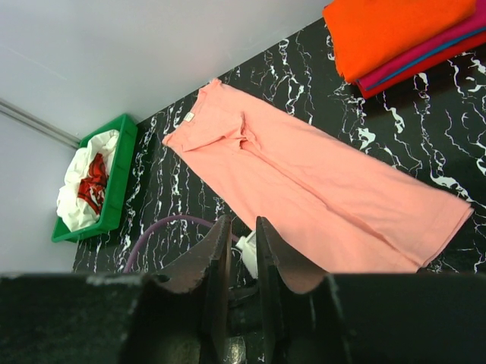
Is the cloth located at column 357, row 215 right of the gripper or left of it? right
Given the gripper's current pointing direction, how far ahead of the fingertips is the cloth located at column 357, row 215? 17.2 centimetres
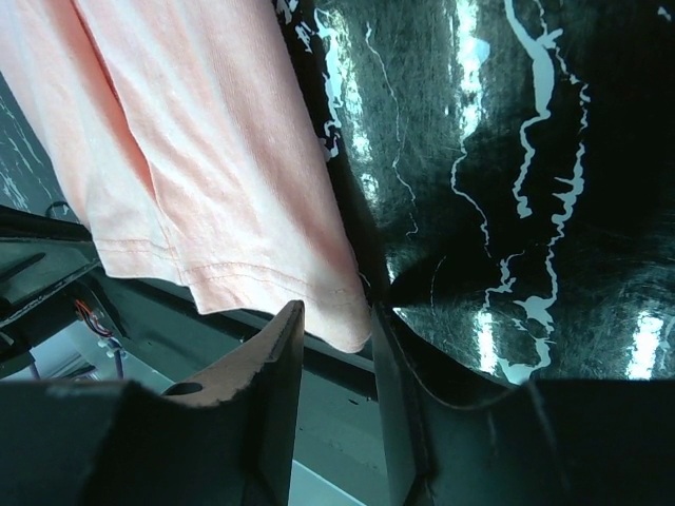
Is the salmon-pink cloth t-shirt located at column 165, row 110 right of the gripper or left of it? left
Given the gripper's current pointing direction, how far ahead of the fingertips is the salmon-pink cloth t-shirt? 6.6 centimetres
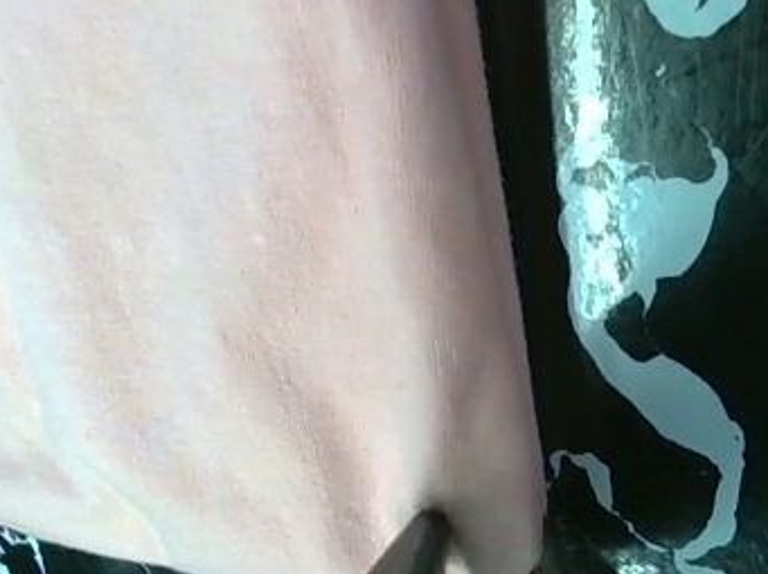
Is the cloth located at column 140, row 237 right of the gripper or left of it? left
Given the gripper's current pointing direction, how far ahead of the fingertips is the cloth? 3.8 centimetres
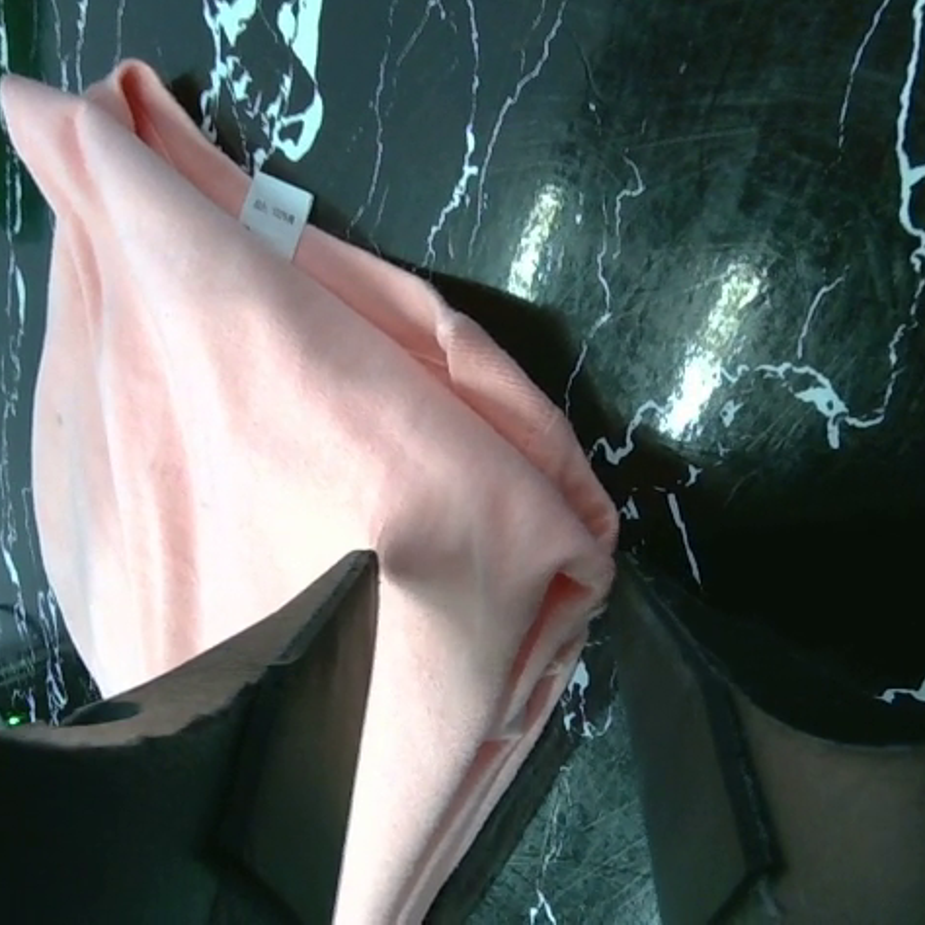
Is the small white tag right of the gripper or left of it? left
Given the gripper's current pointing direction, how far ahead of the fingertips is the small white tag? 9.7 centimetres
